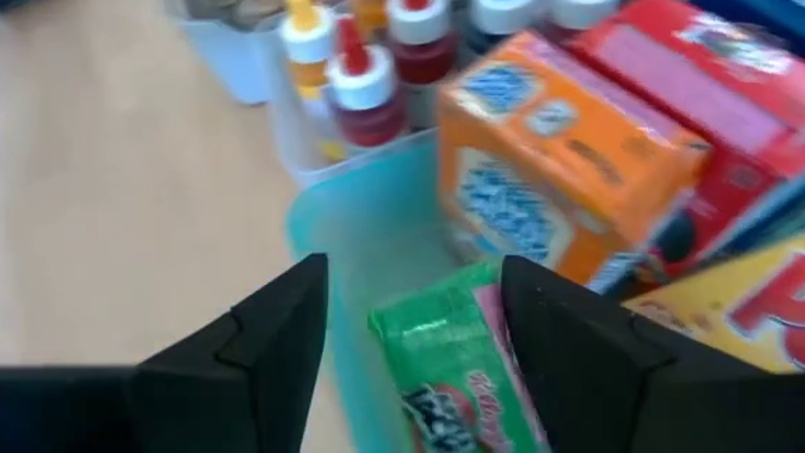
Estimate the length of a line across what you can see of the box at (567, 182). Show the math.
Physical size ≈ 7.5 cm
Endpoints: (439, 102), (652, 236)
Size in the image = √((652 − 439)² + (236 − 102)²) = 252 px
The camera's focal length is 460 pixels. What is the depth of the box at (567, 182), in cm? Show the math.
Depth = focal length × physical size / size in the image = 460 × 7.5 / 252 = 13.7 cm
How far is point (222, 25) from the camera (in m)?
0.267
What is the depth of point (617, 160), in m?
0.123
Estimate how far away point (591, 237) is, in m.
0.133
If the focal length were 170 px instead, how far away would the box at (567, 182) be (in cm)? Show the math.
Depth = focal length × physical size / size in the image = 170 × 7.5 / 252 = 5.1 cm
